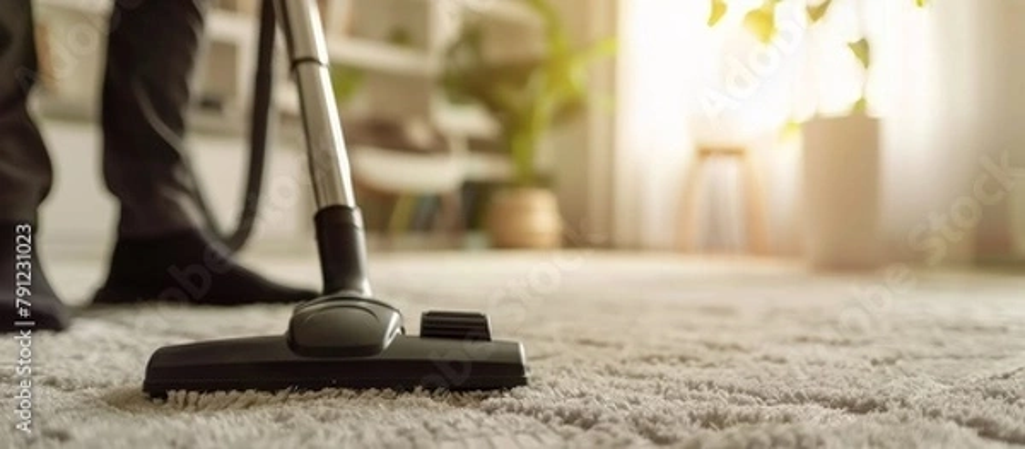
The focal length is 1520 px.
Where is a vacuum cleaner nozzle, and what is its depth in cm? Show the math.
Pixel: (392, 367)
Opposite edges: (146, 371), (525, 357)
Span in pixels = √((525 - 146)² + (371 - 357)²) = 379 px
Real span ≈ 29.0 cm
Distance = focal length · real span / span in pixels = 1520 · 29.0 / 379 = 116.3 cm
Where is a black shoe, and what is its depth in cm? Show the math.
Pixel: (187, 274)
Opposite edges: (111, 265), (315, 292)
Span in pixels = √((315 - 111)² + (292 - 265)²) = 206 px
Real span ≈ 20.5 cm
Distance = focal length · real span / span in pixels = 1520 · 20.5 / 206 = 151.3 cm
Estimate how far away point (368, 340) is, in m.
1.160
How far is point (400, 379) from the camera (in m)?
1.167
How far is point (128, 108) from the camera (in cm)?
151.1
